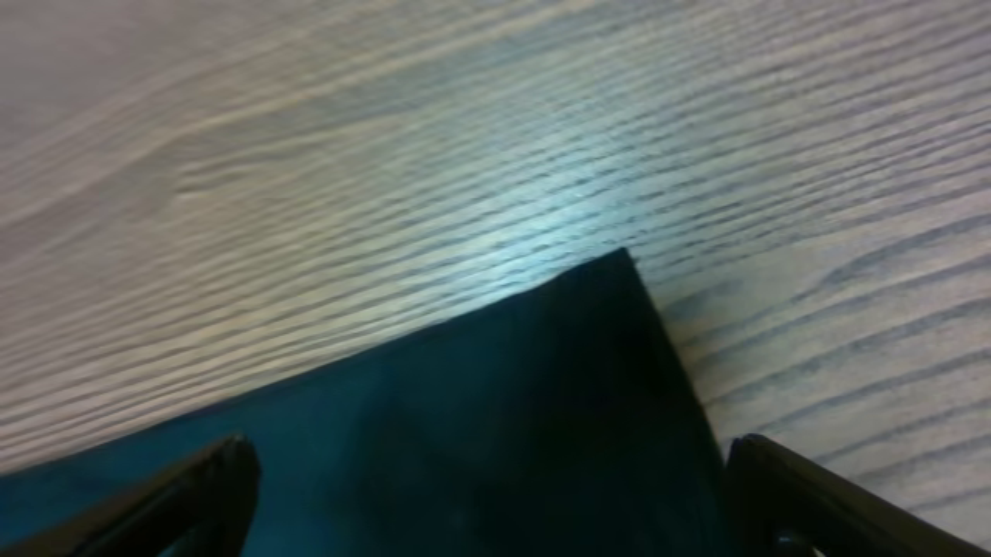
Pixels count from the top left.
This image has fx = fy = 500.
the black cloth at (500,438) forward distance from tips along the gripper's pointing direction: 1.7 inches
gripper lateral delta to the black cloth at (500,438): 0.1 inches right
